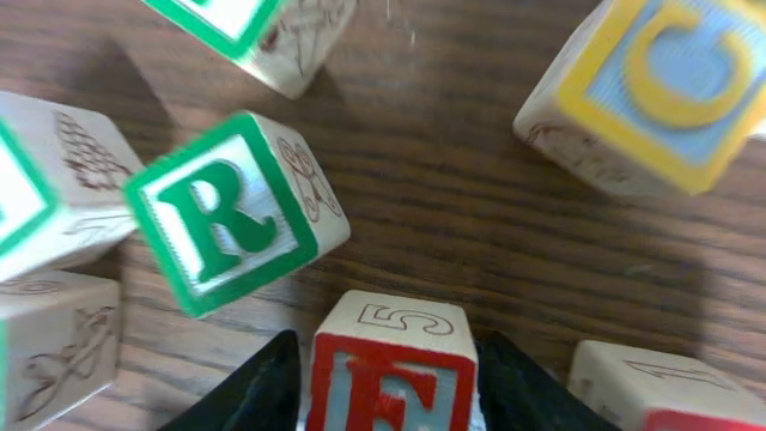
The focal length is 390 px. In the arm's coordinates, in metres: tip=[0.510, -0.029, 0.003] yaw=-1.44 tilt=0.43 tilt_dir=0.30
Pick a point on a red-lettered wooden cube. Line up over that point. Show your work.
Red-lettered wooden cube: at (395, 351)
Spot straight below the gripper: (381, 353)
Gap right in the image ≈ 0.004 m
Gap up in the image ≈ 0.011 m
Image right, in the arm's axes = (cos(yaw), sin(yaw)) = (cos(-1.44), sin(-1.44)) = (0.130, -0.991)
Image up, in the arm's axes = (-sin(yaw), cos(yaw)) = (0.991, 0.130)
Move = gap right × image right + gap up × image up = 0.004 × (0.130, -0.991) + 0.011 × (0.991, 0.130) = (0.011, -0.003) m
New position = tip + move = (0.510, -0.029) + (0.011, -0.003) = (0.521, -0.032) m
Distance to move = √(0.011² + (-0.003)²) = 0.011 m
Lined up before moving (within 0.02 m)? 0.011 < 0.02, so yes
